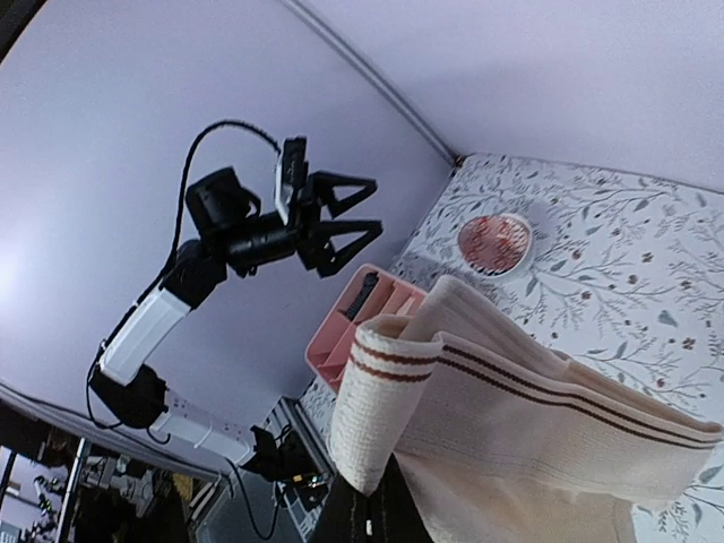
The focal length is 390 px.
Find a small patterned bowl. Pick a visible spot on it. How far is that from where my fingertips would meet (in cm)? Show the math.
Where the fingertips would meet: pixel (368, 466), depth ≈ 9.3 cm
Small patterned bowl: pixel (493, 242), depth ≈ 62.8 cm
Ahead = object depth - fingertip depth = 62.8 - 9.3 = 53.5 cm
Right of the fingertips ≈ 21.8 cm
Down from the fingertips ≈ -9.7 cm
Total distance = sqrt(ahead^2 + right^2 + down^2) = sqrt(53.5^2 + 21.8^2 + (-9.7)^2) = 58.6 cm
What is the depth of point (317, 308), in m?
0.883
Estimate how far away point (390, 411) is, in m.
0.078
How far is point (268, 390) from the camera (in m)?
0.883
